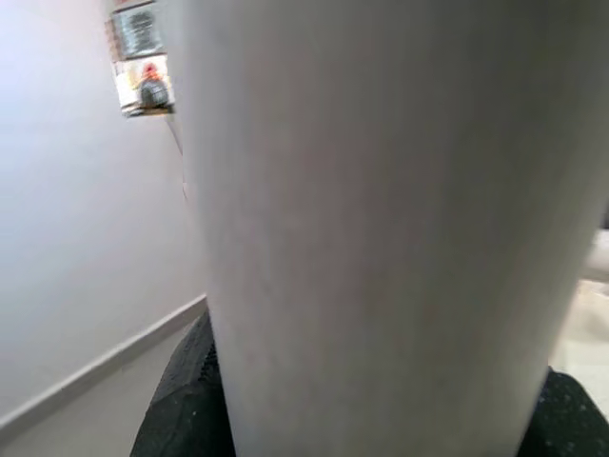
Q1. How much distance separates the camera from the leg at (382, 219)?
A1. Seen from the camera, the leg at (382, 219) lies at a depth of 4.7 cm.

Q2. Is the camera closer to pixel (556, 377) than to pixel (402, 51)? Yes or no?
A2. no

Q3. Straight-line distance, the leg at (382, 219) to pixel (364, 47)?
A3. Going straight from the leg at (382, 219) to pixel (364, 47) covers 2.0 cm.

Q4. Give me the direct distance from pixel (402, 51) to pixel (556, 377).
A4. Pixel (402, 51) and pixel (556, 377) sit about 6.1 cm from each other.

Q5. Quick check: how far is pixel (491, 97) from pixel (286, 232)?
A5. The straight-line distance between pixel (491, 97) and pixel (286, 232) is 2.8 cm.

